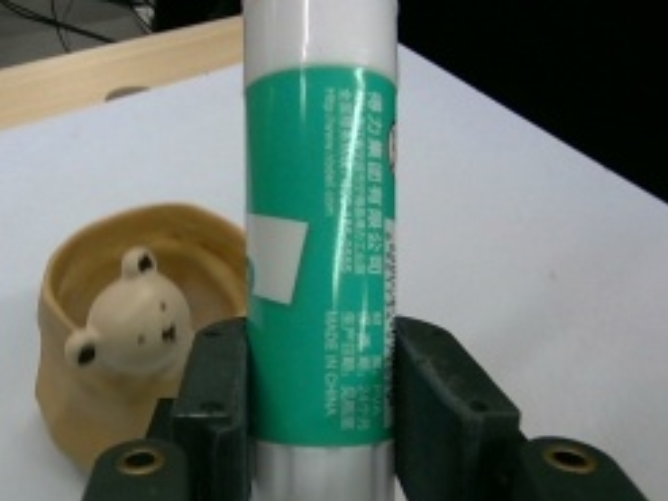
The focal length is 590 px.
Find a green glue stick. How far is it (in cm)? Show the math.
Position in the image: (320, 255)
Opposite edges: (250, 269), (396, 269)
Size in pixels = 396 - 250 = 146 px
Physical size ≈ 2.0 cm
Distance from the camera = focal length × physical size / size in pixels = 590 × 2.0 / 146 = 8.1 cm
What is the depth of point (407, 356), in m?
0.08
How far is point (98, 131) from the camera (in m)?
0.37
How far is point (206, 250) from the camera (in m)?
0.22
